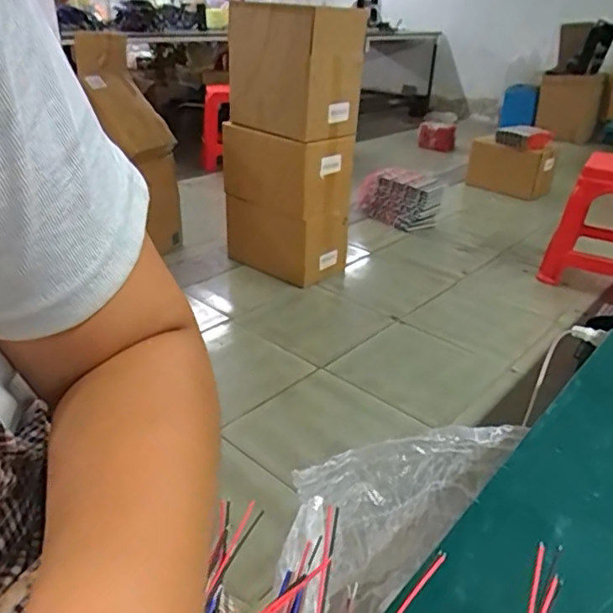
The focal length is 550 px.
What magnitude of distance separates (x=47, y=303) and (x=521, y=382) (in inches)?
56.45

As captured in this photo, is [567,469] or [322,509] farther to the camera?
[322,509]

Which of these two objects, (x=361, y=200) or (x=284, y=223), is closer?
(x=284, y=223)

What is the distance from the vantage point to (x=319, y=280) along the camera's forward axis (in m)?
1.968

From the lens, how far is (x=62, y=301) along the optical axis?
226mm

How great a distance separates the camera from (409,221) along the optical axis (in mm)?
2327

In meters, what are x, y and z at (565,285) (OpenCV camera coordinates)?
(0.923, -0.073, 1.971)

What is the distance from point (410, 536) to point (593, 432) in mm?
228

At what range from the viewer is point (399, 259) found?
6.943 feet

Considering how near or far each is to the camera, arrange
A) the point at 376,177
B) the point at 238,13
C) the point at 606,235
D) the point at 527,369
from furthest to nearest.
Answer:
the point at 376,177 → the point at 606,235 → the point at 238,13 → the point at 527,369

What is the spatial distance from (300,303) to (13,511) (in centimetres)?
162.2

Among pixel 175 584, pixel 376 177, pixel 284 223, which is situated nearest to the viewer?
pixel 175 584

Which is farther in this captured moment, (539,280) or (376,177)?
(376,177)

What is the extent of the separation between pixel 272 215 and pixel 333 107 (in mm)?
417

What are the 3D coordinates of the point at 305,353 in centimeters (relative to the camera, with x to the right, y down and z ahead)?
(-0.4, 13.9, 162.5)

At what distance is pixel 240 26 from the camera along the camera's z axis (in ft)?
5.528

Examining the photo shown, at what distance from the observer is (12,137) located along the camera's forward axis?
0.612ft

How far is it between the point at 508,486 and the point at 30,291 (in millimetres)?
273

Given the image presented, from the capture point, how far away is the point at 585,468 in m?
0.336

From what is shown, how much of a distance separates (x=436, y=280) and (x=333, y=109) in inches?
26.87

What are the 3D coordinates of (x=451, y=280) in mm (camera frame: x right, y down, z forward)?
(520, -92, 1986)

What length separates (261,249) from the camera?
1.984m

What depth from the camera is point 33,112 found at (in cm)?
19.5
